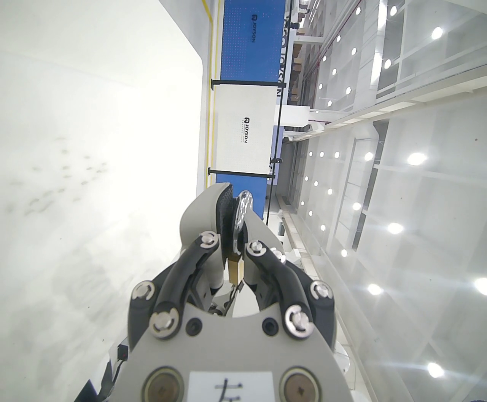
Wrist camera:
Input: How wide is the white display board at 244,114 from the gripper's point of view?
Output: 102.9 cm
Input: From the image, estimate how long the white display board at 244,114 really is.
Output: 148.1 cm
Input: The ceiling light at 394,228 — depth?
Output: 352.8 cm
